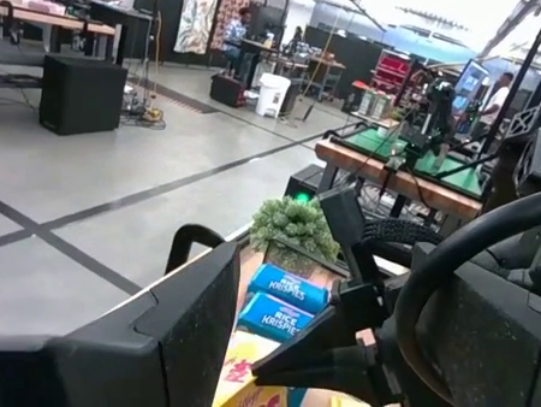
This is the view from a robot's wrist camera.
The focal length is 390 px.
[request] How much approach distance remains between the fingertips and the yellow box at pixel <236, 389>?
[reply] 103 mm
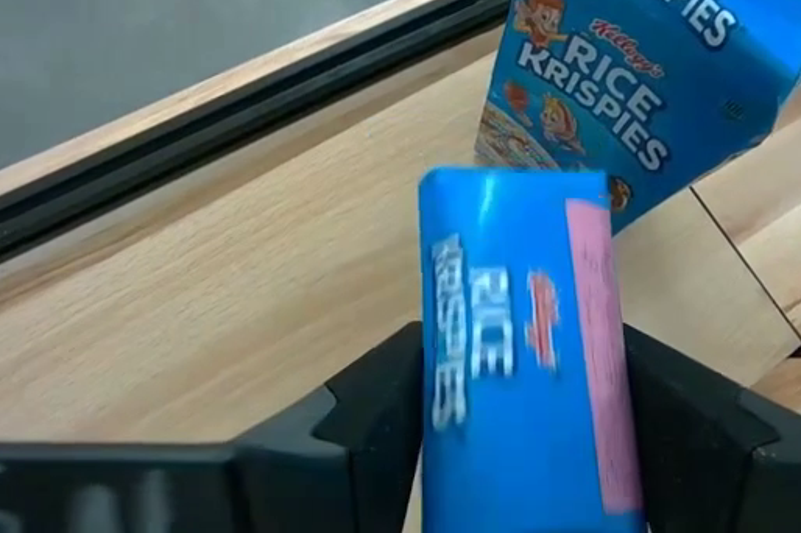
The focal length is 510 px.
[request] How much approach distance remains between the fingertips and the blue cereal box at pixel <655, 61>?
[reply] 40 mm
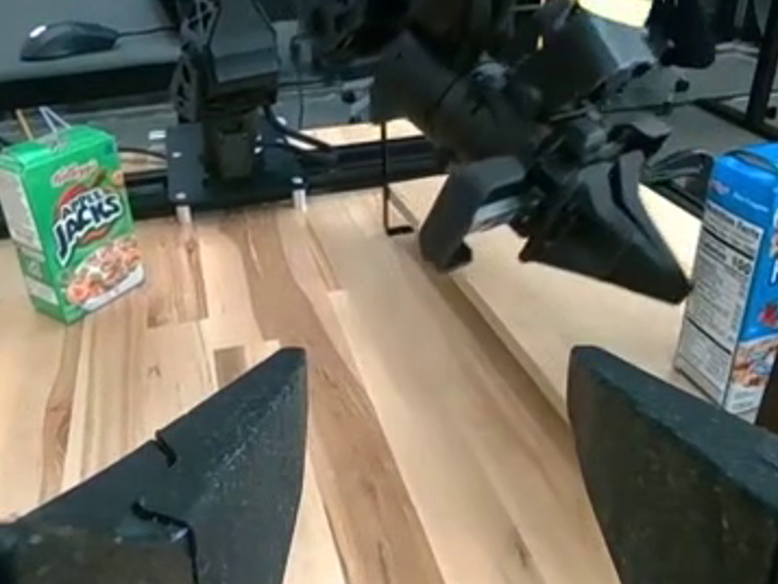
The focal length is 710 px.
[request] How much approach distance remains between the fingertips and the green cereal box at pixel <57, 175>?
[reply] 345 mm
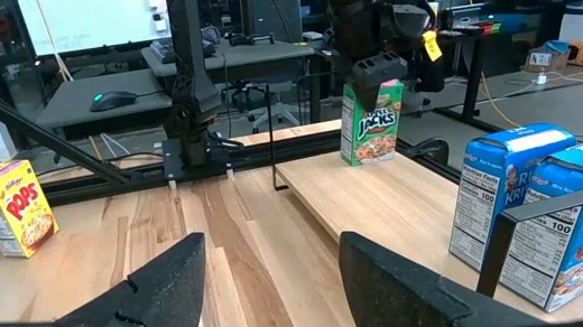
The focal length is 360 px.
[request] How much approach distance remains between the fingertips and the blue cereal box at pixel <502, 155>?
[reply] 183 mm
